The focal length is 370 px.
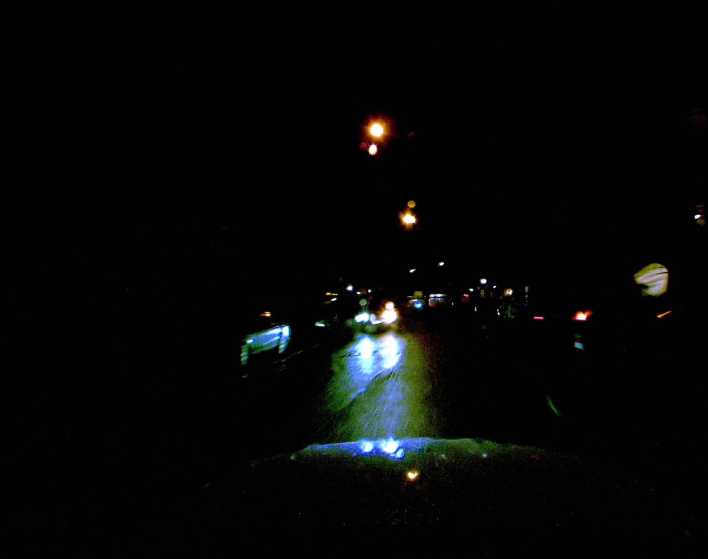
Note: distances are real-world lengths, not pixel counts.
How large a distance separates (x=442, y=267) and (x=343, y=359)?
39.5 meters

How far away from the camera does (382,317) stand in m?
20.6

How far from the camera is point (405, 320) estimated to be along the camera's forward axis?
46208mm

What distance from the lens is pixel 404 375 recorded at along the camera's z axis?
731cm

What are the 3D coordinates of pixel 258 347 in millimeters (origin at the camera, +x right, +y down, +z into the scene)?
(-2680, 1929, 11075)

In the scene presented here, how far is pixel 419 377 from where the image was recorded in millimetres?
7130

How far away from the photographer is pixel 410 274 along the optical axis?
46.5 m

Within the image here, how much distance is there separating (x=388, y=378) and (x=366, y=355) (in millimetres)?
3190

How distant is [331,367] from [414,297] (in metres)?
38.3

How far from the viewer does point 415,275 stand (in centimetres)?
4644

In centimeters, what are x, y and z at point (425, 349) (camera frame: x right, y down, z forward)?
(212, 204, 1065)

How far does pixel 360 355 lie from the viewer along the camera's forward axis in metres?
10.4

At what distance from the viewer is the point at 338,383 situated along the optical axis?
23.2 feet

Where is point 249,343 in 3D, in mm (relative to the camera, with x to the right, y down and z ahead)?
(-2867, 1780, 10847)

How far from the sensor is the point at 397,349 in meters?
11.3
